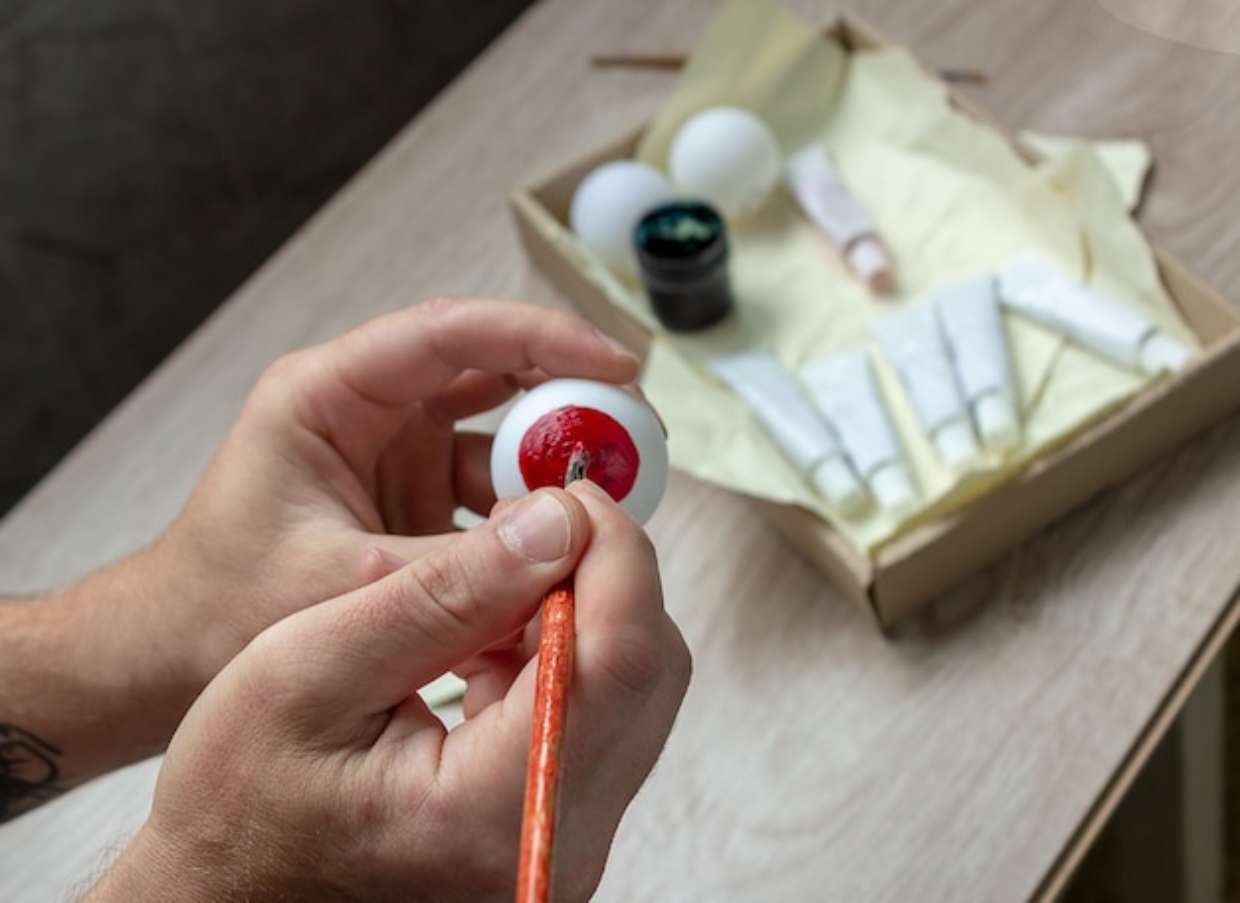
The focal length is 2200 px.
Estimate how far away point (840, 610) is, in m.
0.656
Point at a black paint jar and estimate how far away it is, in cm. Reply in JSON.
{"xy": [684, 264], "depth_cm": 70.2}
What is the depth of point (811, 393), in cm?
69.8
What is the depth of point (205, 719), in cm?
48.5
